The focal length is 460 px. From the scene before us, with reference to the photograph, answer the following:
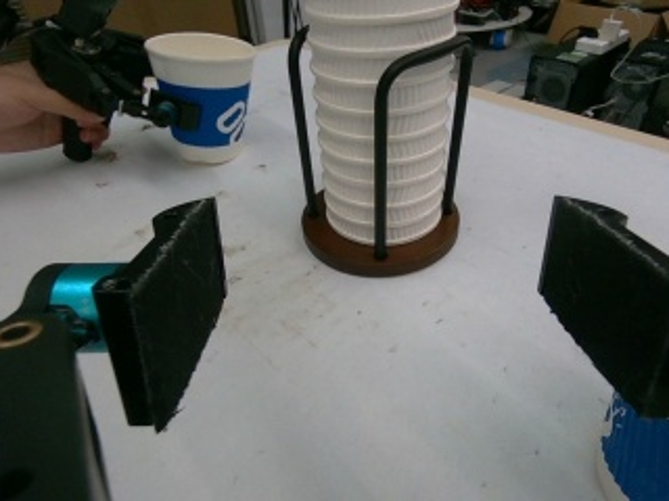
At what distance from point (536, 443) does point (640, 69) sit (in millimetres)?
1651

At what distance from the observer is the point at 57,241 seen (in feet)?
1.09

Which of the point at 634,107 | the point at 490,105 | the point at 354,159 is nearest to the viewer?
the point at 354,159

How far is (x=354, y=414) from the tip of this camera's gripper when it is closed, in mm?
118

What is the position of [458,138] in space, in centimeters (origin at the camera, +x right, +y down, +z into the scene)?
(7.4, -6.7, 26.8)

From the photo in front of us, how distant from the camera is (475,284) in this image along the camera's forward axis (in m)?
0.27

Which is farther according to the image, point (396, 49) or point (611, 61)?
point (611, 61)

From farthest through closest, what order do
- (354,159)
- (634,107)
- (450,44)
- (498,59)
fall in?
(498,59), (634,107), (354,159), (450,44)

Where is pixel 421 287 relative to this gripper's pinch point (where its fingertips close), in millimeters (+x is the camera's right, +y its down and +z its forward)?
(40, 15, 157)

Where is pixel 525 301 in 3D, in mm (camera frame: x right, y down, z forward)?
(108, 29, 253)

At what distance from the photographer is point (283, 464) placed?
192mm

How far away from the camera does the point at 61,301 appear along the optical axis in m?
0.08

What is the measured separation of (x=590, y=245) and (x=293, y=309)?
7.55 inches

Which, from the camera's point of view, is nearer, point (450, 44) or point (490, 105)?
point (450, 44)

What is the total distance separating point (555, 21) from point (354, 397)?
2.67m

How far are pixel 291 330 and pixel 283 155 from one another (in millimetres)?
207

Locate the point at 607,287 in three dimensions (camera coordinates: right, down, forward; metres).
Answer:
(0.051, 0.007, 0.083)

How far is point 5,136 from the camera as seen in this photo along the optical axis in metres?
0.38

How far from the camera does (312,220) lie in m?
0.31

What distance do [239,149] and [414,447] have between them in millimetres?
309

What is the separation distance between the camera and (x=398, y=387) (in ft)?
0.71

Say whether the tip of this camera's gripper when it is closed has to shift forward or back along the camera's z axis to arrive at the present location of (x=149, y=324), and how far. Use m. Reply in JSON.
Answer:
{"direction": "back", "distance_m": 0.039}

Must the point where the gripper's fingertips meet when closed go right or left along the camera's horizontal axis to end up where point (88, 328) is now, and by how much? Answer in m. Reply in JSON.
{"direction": "left", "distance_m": 0.053}

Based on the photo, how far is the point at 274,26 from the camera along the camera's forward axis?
1990mm

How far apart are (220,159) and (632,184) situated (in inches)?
13.14

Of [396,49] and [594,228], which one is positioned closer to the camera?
[594,228]

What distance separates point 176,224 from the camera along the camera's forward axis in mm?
89
